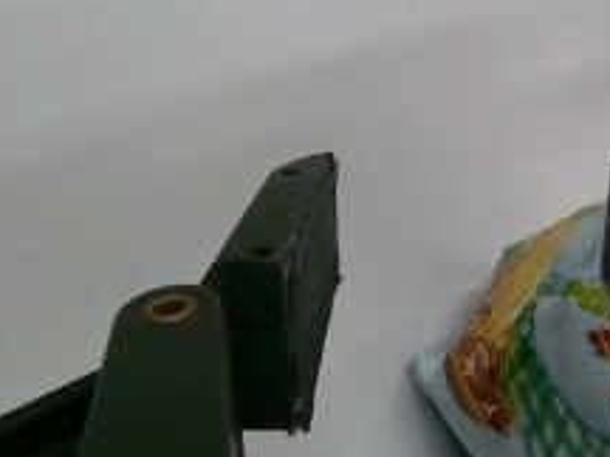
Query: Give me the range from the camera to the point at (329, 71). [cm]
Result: 25.2 centimeters
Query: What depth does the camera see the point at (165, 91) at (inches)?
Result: 8.8 inches
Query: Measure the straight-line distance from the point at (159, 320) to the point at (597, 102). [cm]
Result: 29.1 centimeters
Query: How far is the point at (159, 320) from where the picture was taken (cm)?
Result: 7.3 centimeters
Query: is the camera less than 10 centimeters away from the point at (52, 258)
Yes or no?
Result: no
